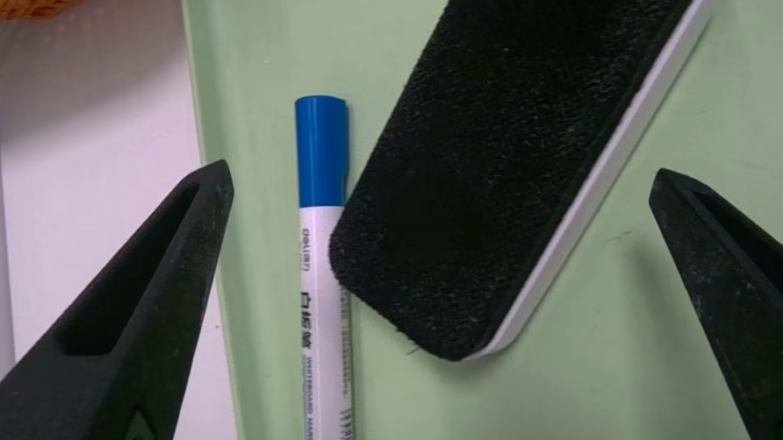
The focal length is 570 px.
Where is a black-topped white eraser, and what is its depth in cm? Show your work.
Pixel: (518, 107)
Edge pixels: (420, 57), (626, 162)
Size in pixels = sqrt((626 - 420)**2 + (162 - 57)**2) = 231 px
Real size ~ 6.1 cm
Distance from the camera = focal length * real size / size in pixels = 570 * 6.1 / 231 = 15.1 cm
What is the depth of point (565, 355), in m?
0.161
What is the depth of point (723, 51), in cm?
14.7
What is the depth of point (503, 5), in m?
0.142
